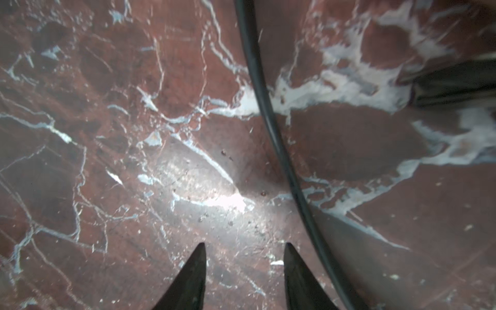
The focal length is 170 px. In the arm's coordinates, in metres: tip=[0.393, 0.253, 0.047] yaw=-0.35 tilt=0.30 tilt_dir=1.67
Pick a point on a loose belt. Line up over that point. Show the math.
Loose belt: at (268, 112)
Where the gripper would land: (250, 217)
Offset right in the picture ≈ 0.010 m
Offset up in the picture ≈ 0.070 m
Picture right, in the arm's axes = (cos(yaw), sin(yaw)) = (cos(-0.35), sin(-0.35)) = (0.939, -0.343)
Picture up, in the arm's axes = (-sin(yaw), cos(yaw)) = (0.343, 0.939)
Move = offset right × picture right + offset up × picture up = 0.010 × (0.939, -0.343) + 0.070 × (0.343, 0.939) = (0.033, 0.062) m
Target = tip + move = (0.393, 0.253) + (0.033, 0.062) = (0.426, 0.315) m
Distance to move = √(0.033² + 0.062²) = 0.070 m
Lined up already (within 0.02 m)? 0.070 ≥ 0.02, so no
